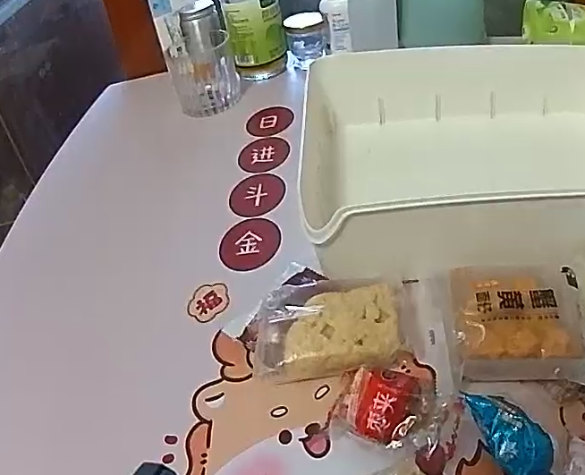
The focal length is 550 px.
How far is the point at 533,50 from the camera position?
502 mm

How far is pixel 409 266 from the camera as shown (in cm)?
39.8

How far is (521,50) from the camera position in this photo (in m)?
0.504

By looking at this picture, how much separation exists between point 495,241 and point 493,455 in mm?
153

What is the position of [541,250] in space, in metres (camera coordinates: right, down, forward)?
(0.183, 0.007, 0.379)

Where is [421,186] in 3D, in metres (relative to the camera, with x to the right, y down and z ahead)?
(0.117, -0.048, 0.494)

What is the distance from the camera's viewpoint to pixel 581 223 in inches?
13.95

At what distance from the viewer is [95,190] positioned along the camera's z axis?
23.65 inches

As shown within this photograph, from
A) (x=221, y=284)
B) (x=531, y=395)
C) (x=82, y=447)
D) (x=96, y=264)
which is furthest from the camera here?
(x=96, y=264)

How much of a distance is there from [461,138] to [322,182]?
0.572 ft

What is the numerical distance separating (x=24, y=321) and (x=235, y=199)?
0.235m

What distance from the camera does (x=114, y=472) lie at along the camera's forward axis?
0.345 meters

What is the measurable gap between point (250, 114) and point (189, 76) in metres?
0.109

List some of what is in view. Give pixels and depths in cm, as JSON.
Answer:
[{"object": "white bin", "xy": [492, 223], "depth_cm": 36.1}, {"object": "snacks", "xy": [501, 415], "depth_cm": 28.6}, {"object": "counter", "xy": [80, 352], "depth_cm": 43.1}]

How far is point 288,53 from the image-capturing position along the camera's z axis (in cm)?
72.9

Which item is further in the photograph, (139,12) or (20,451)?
(139,12)

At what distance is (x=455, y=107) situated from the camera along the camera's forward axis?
555 mm

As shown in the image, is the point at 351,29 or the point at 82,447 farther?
the point at 351,29
